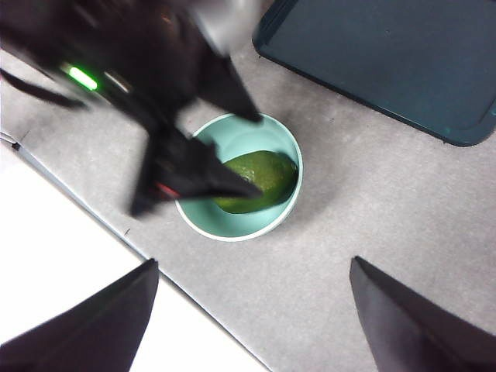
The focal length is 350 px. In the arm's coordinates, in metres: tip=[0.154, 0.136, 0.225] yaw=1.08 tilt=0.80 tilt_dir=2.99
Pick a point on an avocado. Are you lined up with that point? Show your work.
Avocado: pixel (269, 174)
Spot straight below the gripper: (327, 301)
Offset right in the image ~ -0.037 m
Offset up in the image ~ 0.101 m
Image right, in the arm's axes = (cos(yaw), sin(yaw)) = (cos(1.08), sin(1.08)) = (0.471, 0.882)
Image up, in the arm's axes = (-sin(yaw), cos(yaw)) = (-0.882, 0.471)
Move = offset right * image right + offset up * image up = -0.037 * (0.471, 0.882) + 0.101 * (-0.882, 0.471) = (-0.107, 0.015) m
Goal = tip + move = (0.154, 0.136) + (-0.107, 0.015) = (0.047, 0.151) m
Length of the move = sqrt((-0.107)**2 + 0.015**2) = 0.108 m
Lined up (within 0.02 m)? 0.108 >= 0.02, so no
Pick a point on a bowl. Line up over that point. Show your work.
Bowl: pixel (233, 229)
Spot straight below the gripper: (327, 301)
Offset right in the image ~ -0.078 m
Offset up in the image ~ 0.061 m
Image right, in the arm's axes = (cos(yaw), sin(yaw)) = (cos(1.08), sin(1.08)) = (0.471, 0.882)
Image up, in the arm's axes = (-sin(yaw), cos(yaw)) = (-0.882, 0.471)
Move = offset right * image right + offset up * image up = -0.078 * (0.471, 0.882) + 0.061 * (-0.882, 0.471) = (-0.091, -0.040) m
Goal = tip + move = (0.154, 0.136) + (-0.091, -0.040) = (0.063, 0.096) m
Length of the move = sqrt((-0.091)**2 + (-0.040)**2) = 0.099 m
Already lined up (within 0.02 m)? 0.099 >= 0.02, so no
